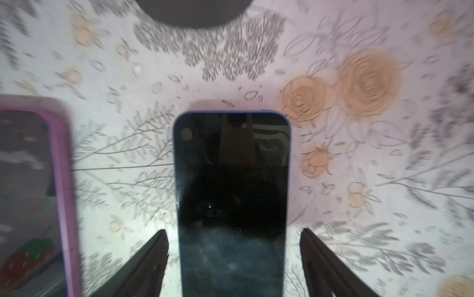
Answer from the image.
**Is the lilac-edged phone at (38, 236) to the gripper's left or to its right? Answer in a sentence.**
For the lilac-edged phone at (38, 236), it's left.

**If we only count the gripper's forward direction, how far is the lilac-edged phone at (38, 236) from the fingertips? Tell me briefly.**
Estimated 1.2 cm.

